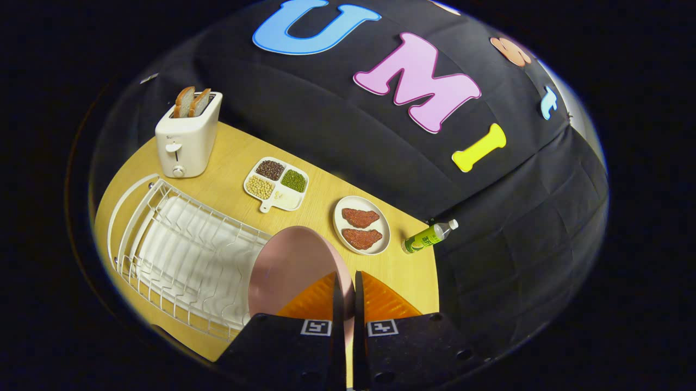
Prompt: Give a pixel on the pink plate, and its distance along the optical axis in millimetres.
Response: [291, 266], 202 mm

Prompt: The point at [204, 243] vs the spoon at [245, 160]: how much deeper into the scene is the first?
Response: spoon not visible

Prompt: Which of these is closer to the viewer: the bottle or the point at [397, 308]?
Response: the point at [397, 308]

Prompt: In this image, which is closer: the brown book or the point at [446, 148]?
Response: not in view

